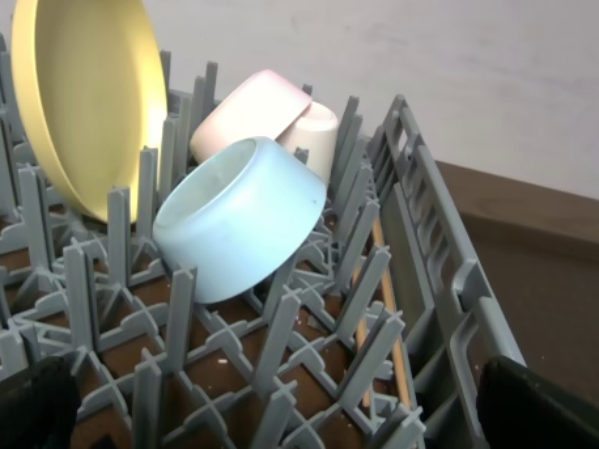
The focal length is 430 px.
Side of the brown tray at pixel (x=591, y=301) with respect to the end effector: left or right? -> right
Give the along-axis distance from the fingertip plane to the yellow plate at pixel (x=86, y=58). -> approx. 24.7 cm
Robot self-check: advance 10 cm in gripper direction; still short of the brown tray? -> yes
From the wrist camera, does the yellow plate show up left or right of the gripper? -> left
